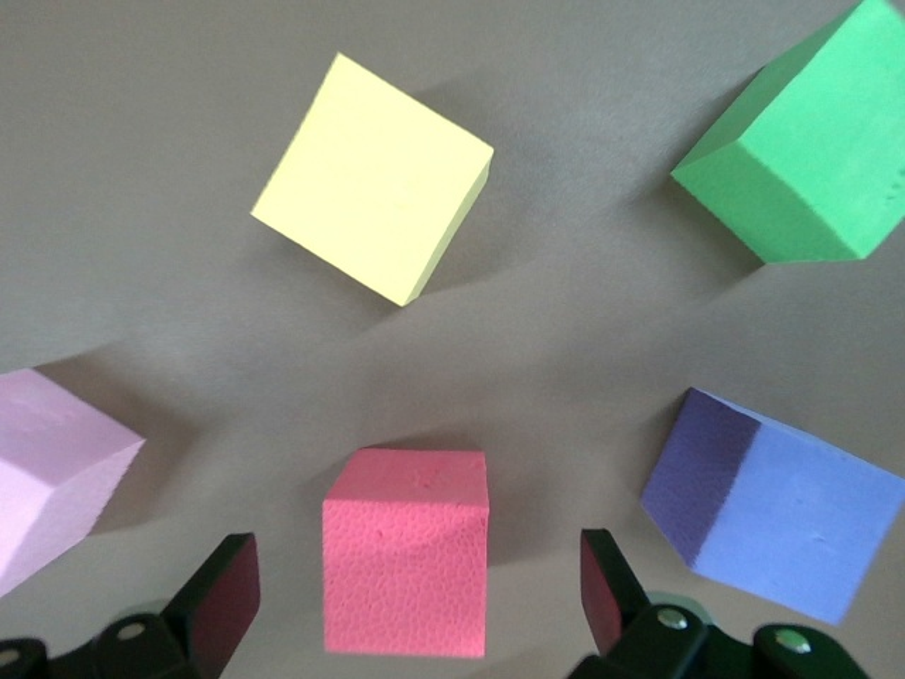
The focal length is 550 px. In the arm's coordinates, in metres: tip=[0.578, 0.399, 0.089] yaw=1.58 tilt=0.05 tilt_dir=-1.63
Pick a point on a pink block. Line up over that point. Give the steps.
Pink block: at (406, 512)
Where the gripper would land: (430, 489)
Offset right in the image ≈ -0.008 m
Offset up in the image ≈ -0.005 m
Image right, in the arm's axes = (cos(yaw), sin(yaw)) = (cos(1.58), sin(1.58)) = (-0.009, 1.000)
Image up, in the arm's axes = (-sin(yaw), cos(yaw)) = (-1.000, -0.009)
Move = offset right × image right + offset up × image up = -0.008 × (-0.009, 1.000) + (-0.005) × (-1.000, -0.009) = (0.005, -0.008) m
Target = tip + move = (0.578, 0.399) + (0.005, -0.008) = (0.583, 0.391) m
Distance to move = √(0.005² + (-0.008)²) = 0.009 m
Lined up before moving (within 0.02 m)? 0.009 < 0.02, so yes
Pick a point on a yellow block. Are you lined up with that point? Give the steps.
Yellow block: at (375, 183)
Where the gripper would land: (430, 489)
Offset right in the image ≈ -0.015 m
Offset up in the image ≈ 0.110 m
Image right, in the arm's axes = (cos(yaw), sin(yaw)) = (cos(1.58), sin(1.58)) = (-0.009, 1.000)
Image up, in the arm's axes = (-sin(yaw), cos(yaw)) = (-1.000, -0.009)
Move = offset right × image right + offset up × image up = -0.015 × (-0.009, 1.000) + 0.110 × (-1.000, -0.009) = (-0.110, -0.016) m
Target = tip + move = (0.578, 0.399) + (-0.110, -0.016) = (0.468, 0.383) m
Distance to move = √((-0.110)² + (-0.016)²) = 0.111 m
Lined up (within 0.02 m)? 0.111 ≥ 0.02, so no
